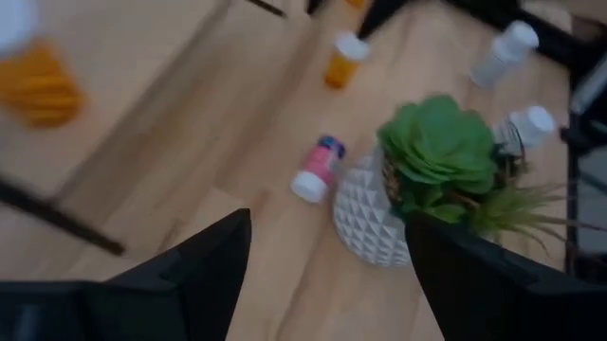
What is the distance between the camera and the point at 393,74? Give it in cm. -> around 48.8 cm
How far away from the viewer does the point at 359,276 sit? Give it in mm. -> around 351 mm
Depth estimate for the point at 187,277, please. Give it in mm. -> around 61 mm
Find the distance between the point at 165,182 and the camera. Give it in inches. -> around 13.4 in
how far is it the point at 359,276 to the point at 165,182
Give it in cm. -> around 24.4 cm
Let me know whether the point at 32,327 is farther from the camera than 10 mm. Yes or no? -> yes
